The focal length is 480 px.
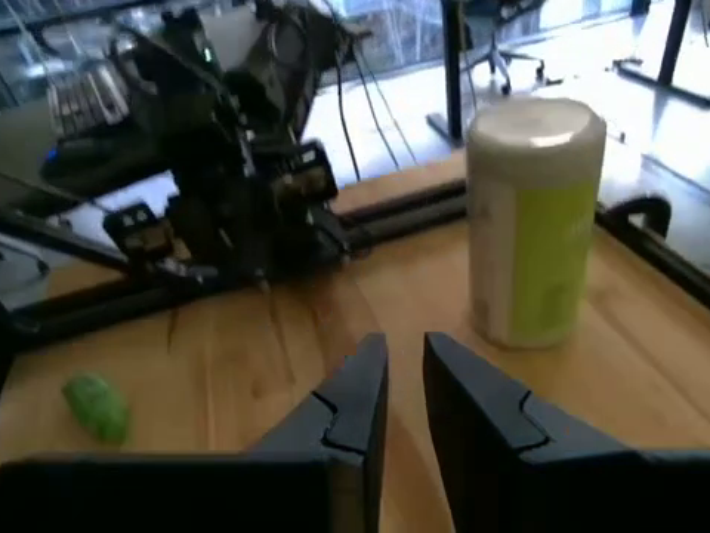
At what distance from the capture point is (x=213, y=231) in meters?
0.36

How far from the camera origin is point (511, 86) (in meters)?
3.15

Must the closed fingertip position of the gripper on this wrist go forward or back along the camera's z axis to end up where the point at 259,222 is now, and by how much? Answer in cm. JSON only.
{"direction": "forward", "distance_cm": 27.3}

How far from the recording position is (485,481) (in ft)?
0.22

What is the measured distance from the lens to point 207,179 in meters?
0.37

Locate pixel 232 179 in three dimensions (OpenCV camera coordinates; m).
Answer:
(-0.092, -0.066, 0.364)

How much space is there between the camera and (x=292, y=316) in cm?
54.8

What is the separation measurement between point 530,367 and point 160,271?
1.376 ft

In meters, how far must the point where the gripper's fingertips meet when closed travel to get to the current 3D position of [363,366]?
0.03

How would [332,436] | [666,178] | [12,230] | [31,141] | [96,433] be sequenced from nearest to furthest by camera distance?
1. [332,436]
2. [96,433]
3. [12,230]
4. [31,141]
5. [666,178]

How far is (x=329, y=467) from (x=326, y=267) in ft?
1.87

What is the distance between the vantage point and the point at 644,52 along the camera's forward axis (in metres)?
3.21

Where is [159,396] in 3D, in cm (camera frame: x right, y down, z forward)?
(-19.8, 13.1, 48.6)

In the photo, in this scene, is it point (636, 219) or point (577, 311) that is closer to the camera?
point (577, 311)

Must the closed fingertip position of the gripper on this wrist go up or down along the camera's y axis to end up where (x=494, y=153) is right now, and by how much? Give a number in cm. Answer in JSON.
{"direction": "up", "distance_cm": 10.1}

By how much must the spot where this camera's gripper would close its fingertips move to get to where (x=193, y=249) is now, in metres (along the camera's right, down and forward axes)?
(-0.138, -0.031, 0.261)

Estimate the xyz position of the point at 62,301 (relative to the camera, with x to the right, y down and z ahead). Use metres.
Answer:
(-0.369, 0.044, 0.607)

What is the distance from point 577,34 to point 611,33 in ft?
0.80

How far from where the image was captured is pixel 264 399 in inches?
18.24

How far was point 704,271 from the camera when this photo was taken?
0.47 m

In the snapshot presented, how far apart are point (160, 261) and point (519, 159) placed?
0.986 ft

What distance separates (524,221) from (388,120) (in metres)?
2.87

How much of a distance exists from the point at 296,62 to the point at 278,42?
0.107 ft

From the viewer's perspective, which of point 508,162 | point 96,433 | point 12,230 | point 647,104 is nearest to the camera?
point 508,162

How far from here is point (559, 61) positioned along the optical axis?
3.33m

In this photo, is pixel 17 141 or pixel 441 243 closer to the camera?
pixel 441 243

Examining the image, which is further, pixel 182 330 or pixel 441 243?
pixel 441 243
